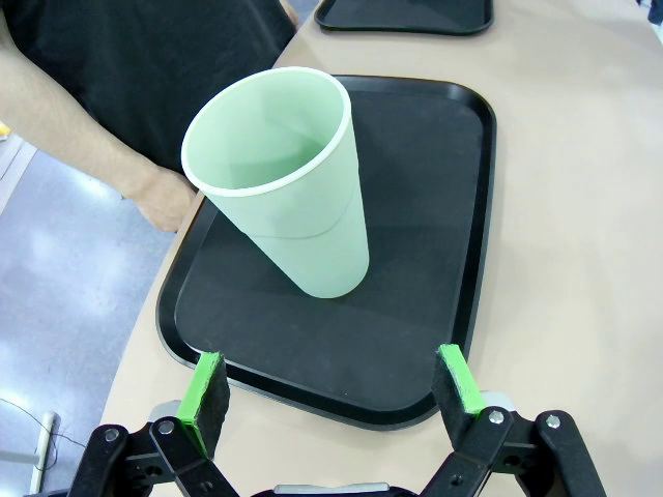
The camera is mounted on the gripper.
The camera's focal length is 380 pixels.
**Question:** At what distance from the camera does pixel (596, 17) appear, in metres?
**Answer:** 0.40 metres, roughly.

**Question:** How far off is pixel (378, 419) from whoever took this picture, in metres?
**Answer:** Approximately 0.24 metres.

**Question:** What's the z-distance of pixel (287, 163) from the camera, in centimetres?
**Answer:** I'd say 23 centimetres.

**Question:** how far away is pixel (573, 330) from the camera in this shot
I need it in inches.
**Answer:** 9 inches.

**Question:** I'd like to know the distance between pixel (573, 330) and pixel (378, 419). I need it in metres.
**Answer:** That's roughly 0.16 metres.

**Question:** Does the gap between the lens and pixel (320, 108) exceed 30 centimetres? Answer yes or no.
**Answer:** No

